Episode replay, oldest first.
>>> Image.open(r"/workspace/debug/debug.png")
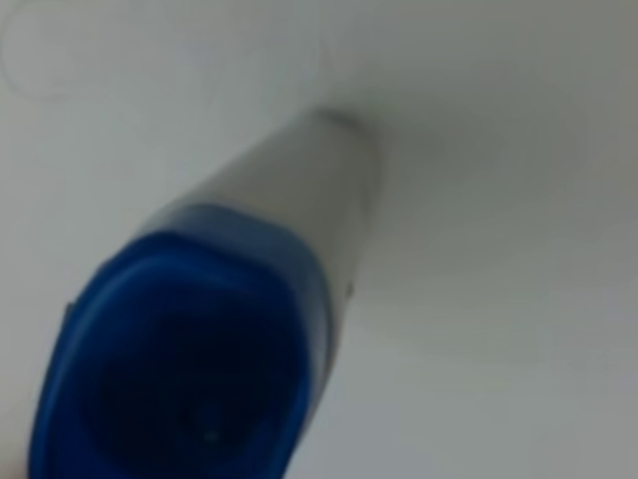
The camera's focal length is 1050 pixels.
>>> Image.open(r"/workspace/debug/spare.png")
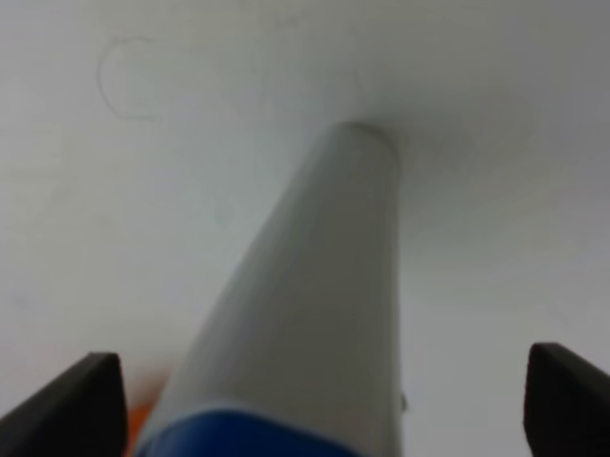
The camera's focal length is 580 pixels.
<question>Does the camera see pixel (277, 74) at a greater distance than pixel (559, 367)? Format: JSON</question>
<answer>{"estimate": true}</answer>
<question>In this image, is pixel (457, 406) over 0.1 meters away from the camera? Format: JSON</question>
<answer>{"estimate": true}</answer>
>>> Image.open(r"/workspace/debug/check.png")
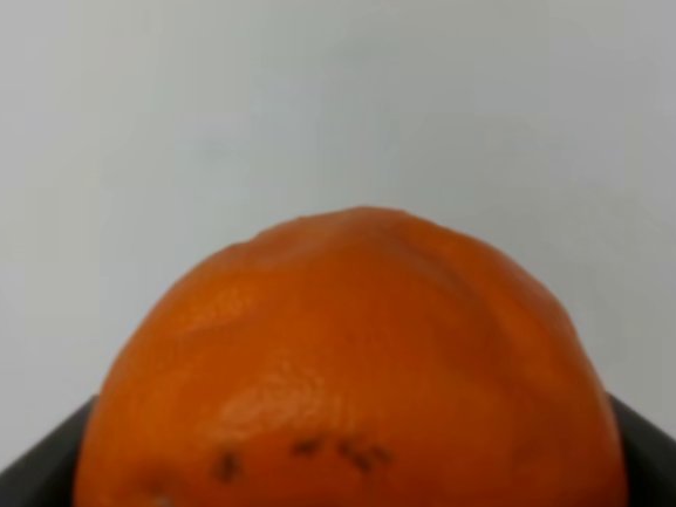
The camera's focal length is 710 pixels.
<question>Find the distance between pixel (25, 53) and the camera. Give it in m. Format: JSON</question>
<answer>{"estimate_m": 0.222}</answer>
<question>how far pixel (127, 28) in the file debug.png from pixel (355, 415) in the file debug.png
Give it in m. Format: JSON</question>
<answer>{"estimate_m": 0.130}</answer>
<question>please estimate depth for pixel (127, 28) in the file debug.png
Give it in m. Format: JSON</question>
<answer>{"estimate_m": 0.282}</answer>
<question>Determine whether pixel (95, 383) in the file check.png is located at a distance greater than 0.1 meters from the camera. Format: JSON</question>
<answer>{"estimate": true}</answer>
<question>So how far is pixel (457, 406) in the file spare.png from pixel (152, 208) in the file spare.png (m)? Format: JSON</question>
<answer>{"estimate_m": 0.150}</answer>
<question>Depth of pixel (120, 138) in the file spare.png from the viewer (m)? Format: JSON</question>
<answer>{"estimate_m": 0.205}</answer>
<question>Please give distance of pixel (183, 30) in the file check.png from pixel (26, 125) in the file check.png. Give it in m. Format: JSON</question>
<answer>{"estimate_m": 0.059}</answer>
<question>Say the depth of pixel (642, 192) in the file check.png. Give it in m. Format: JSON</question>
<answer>{"estimate_m": 0.245}</answer>
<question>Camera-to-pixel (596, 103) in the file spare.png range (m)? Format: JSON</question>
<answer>{"estimate_m": 0.201}</answer>
